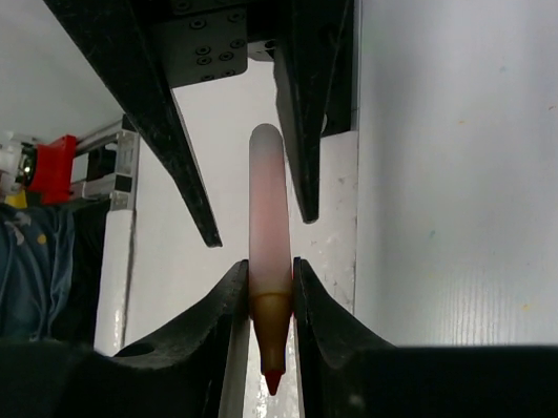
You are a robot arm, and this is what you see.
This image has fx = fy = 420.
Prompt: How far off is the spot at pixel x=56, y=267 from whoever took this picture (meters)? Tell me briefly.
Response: Approximately 1.120 metres.

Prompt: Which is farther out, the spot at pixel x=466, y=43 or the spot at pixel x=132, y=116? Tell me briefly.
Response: The farther one is the spot at pixel x=466, y=43.

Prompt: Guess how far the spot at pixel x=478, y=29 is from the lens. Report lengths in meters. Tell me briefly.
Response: 0.325 metres from the camera.

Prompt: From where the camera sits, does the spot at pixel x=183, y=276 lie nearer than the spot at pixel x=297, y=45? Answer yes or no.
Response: no

